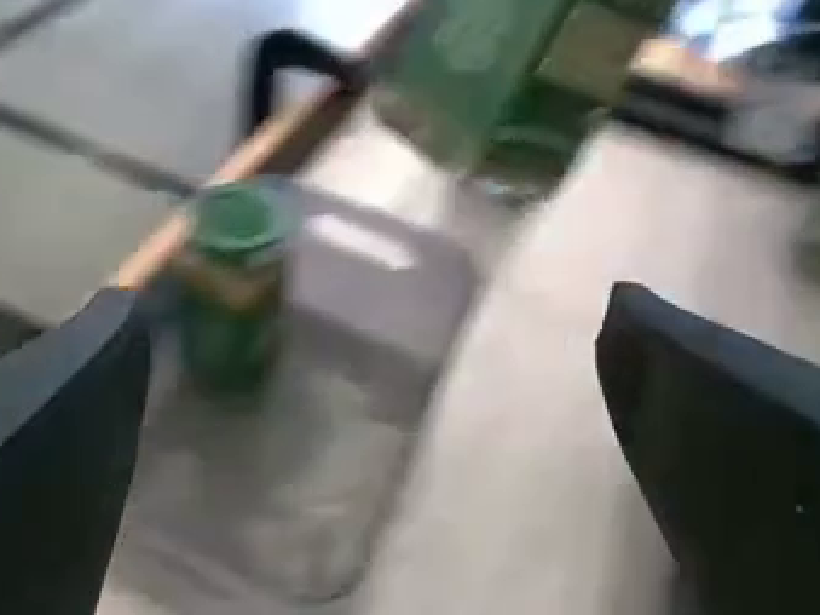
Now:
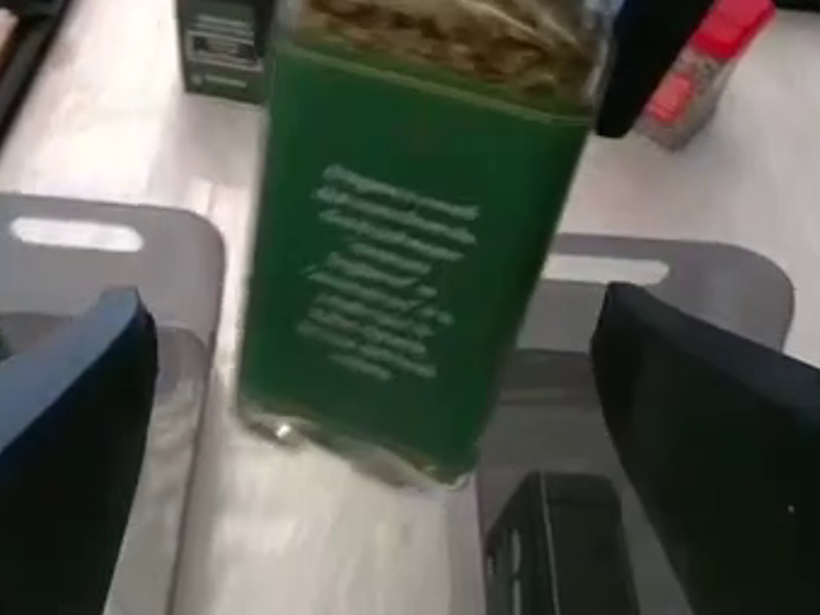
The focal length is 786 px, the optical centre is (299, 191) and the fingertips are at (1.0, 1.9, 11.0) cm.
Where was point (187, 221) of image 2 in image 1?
[458, 255]
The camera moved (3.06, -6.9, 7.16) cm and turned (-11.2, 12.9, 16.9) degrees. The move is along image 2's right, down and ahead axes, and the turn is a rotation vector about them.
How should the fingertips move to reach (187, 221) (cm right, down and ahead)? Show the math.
Same point in image 1: (458, 255)
Lens distortion: small
Corrected for the turn = (458, 255) rotated by (11.2, -12.9, -16.9) degrees = (270, 80)
Parallax in y = 80 - 221 = -141 px
Pixels from centre = 80 - 191 = -111 px
Depth = (focal length · move down - pixels from centre · move ahead) / parallax = (786 · (-6.9) - (-111) · 7.16) / (-141) = (-5423.4 - (-794.76)) / (-141) = -4628.64 / (-141) = 32.8 cm
Right of the camera = (x - centre x) · depth / focal length = (187 - 299) · 32.8 / 786 = -4.7 cm
Down from the camera = (y - centre y) · depth / focal length = (221 - 191) · 32.8 / 786 = 1.3 cm
From the fingertips = (right, down, depth) - fingertips = (-4.7, 1.3, 32.8) - (1.0, 1.9, 11.0) = (-5.7, -0.6, 21.8) cm
Between the fingers? no
